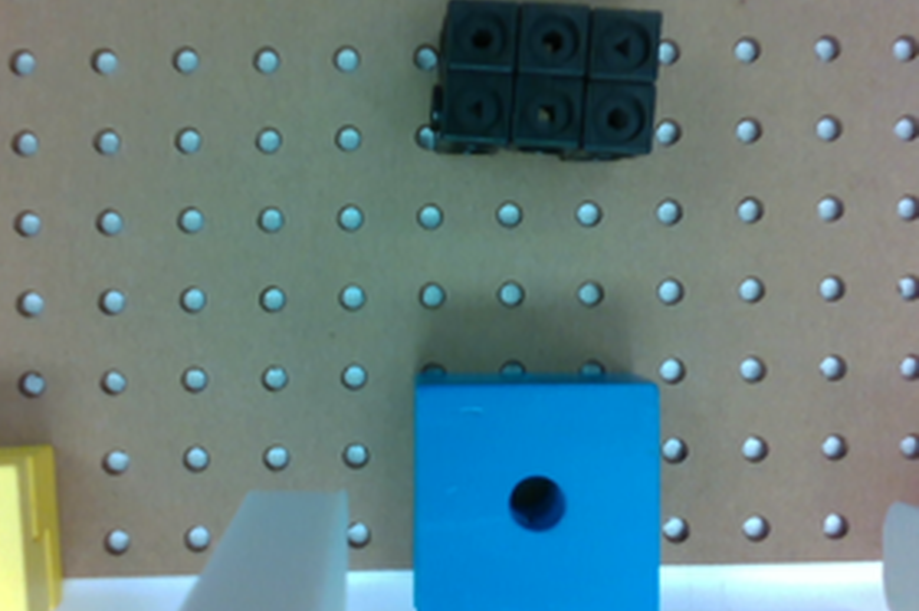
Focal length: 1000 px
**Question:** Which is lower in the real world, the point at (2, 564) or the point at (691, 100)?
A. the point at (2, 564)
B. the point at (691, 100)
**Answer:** B

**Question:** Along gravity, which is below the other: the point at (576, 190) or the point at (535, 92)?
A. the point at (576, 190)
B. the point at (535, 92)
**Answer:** A

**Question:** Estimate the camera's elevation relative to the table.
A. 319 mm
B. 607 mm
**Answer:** A

